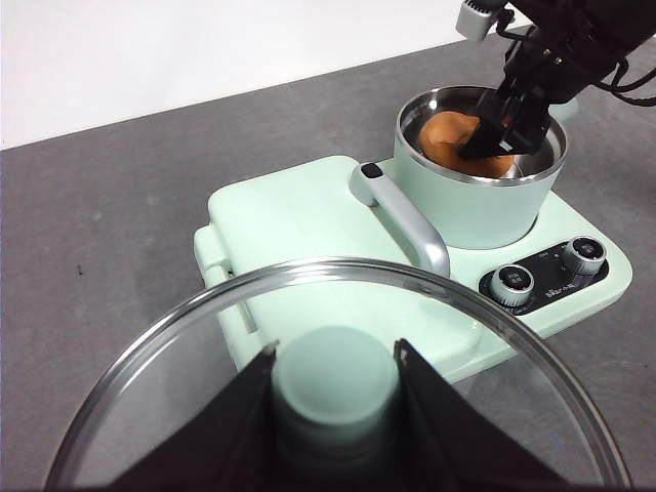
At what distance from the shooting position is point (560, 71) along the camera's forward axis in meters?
0.351

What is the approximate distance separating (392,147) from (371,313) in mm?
414

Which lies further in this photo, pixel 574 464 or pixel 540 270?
pixel 540 270

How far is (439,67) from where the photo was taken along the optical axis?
811mm

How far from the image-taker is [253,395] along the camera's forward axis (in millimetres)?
94

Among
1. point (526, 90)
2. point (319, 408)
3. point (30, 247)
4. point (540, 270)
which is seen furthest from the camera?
point (30, 247)

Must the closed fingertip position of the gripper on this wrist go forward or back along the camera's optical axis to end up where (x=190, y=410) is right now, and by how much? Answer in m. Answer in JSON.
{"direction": "forward", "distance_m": 0.028}

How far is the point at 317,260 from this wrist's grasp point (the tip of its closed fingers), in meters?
0.070

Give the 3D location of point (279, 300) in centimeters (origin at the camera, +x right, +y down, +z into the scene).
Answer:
(-2.5, 2.4, 20.9)

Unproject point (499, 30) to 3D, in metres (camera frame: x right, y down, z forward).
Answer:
(0.135, -0.179, 0.386)

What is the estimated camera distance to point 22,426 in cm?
38.7

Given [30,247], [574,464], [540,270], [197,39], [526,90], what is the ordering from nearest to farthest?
1. [574,464]
2. [526,90]
3. [540,270]
4. [30,247]
5. [197,39]

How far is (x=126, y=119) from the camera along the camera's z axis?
69.4 centimetres

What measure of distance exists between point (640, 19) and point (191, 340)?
33.5cm

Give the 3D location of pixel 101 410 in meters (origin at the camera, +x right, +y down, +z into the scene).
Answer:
(-0.071, 0.050, 0.143)

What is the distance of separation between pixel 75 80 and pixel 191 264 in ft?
1.090

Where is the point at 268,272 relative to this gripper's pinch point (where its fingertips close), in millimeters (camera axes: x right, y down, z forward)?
(-28, -20, 59)

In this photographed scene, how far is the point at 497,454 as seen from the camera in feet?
0.238

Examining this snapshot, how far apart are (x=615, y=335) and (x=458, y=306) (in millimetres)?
365

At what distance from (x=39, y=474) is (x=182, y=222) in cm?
28.3

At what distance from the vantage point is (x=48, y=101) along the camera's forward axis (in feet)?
2.070

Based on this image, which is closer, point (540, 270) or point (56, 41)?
point (540, 270)

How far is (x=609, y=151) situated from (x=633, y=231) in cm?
15.8

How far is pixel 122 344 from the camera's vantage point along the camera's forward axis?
1.444 ft

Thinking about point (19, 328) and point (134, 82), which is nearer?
point (19, 328)

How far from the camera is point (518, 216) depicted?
42.5 cm

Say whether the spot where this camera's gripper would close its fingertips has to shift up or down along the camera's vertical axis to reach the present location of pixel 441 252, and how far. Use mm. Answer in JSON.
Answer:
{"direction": "up", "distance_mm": 25}
